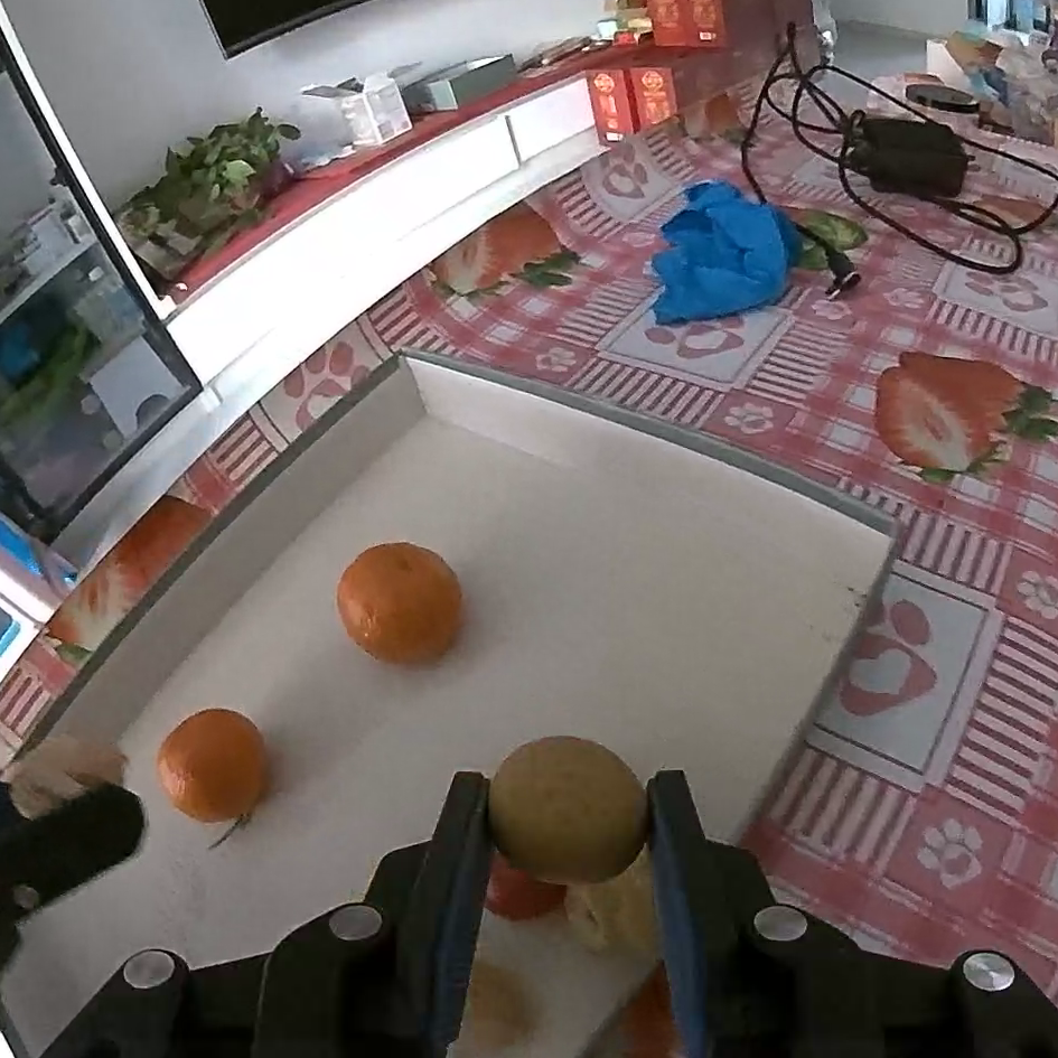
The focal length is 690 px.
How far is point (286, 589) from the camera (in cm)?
24.8
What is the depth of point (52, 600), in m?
0.957
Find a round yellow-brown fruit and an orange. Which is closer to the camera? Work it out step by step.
Round yellow-brown fruit: pixel (564, 806), depth: about 10.9 cm
Orange: pixel (396, 593), depth: about 19.6 cm
Comparison: 10.9 < 19.6
Closer to the camera: round yellow-brown fruit
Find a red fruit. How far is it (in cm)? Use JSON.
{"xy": [515, 897], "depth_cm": 15.6}
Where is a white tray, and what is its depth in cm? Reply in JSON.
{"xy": [664, 599], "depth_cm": 21.3}
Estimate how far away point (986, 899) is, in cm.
14.5
